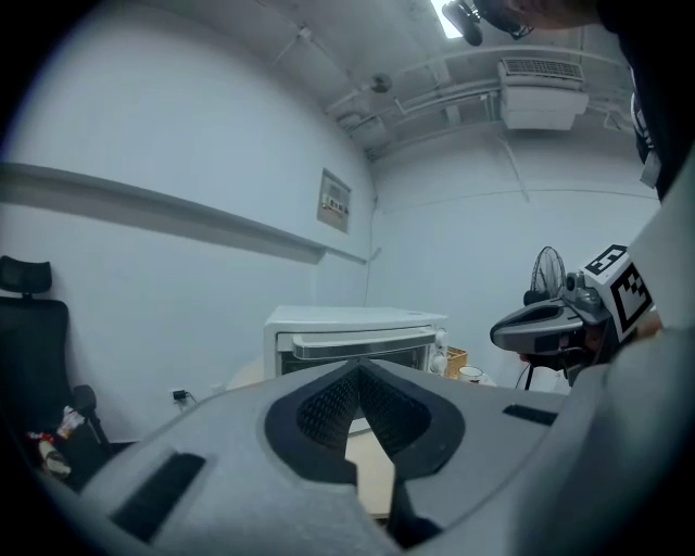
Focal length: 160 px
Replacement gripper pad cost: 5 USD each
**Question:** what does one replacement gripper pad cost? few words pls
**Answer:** 5 USD each

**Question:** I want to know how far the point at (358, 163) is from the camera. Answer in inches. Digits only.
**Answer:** 71.6

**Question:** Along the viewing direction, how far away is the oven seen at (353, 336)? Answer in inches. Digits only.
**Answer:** 10.7

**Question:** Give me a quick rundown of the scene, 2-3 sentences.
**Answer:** A fisheye view over a gripper's jaws shows a white countertop appliance with a front handle and knobs, against plain pale walls. A black office chair with some items on its seat is on the left, and a second gripper with black-and-white markers is on the right. Part of a person shows at the upper right, with an air vent unit and pipes near the ceiling.

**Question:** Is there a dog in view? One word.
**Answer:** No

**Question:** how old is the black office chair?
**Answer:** Can't tell the chair's age from a photo.

